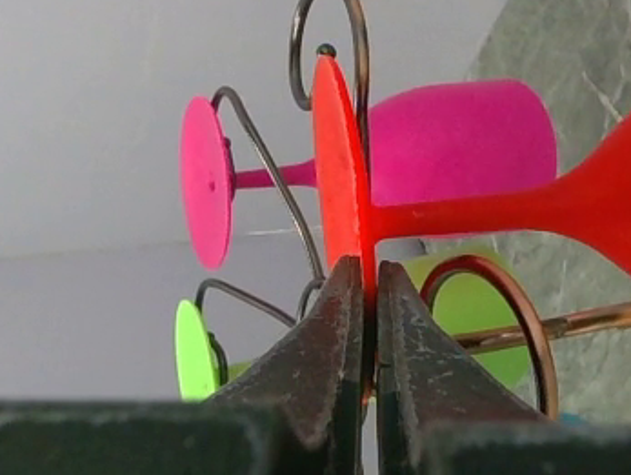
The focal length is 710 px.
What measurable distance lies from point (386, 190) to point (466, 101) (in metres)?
0.062

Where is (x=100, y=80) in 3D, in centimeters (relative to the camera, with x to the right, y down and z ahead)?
(-16.5, -12.2, 55.9)

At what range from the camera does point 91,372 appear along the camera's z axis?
24.66 inches

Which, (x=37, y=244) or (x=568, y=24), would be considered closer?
(x=568, y=24)

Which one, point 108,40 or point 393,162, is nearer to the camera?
point 393,162

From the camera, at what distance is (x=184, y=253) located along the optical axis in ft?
2.390

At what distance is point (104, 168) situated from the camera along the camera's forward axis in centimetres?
63.1

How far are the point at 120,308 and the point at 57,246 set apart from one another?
3.40 inches

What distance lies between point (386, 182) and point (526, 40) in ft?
1.110

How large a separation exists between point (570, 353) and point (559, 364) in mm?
17

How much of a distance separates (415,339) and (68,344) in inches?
23.14

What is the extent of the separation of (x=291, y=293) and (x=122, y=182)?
0.200 meters

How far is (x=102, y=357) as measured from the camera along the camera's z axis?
637 mm

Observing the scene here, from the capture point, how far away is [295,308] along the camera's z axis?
0.722 m

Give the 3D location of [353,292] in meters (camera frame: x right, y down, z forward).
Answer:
(0.007, 0.009, 0.121)

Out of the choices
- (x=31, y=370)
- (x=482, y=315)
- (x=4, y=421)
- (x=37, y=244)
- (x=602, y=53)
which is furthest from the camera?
(x=37, y=244)

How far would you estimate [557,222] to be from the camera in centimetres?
15.9

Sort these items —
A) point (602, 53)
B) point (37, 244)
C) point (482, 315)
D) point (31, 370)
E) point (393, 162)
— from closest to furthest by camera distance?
point (393, 162) → point (482, 315) → point (602, 53) → point (31, 370) → point (37, 244)

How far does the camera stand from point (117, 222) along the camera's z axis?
69.1cm

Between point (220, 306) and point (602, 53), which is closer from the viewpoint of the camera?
point (602, 53)

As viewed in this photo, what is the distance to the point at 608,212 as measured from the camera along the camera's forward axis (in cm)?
15.7

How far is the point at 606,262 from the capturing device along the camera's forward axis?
0.538 m

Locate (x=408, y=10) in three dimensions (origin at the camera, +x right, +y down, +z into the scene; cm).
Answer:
(8.0, -19.5, 59.5)
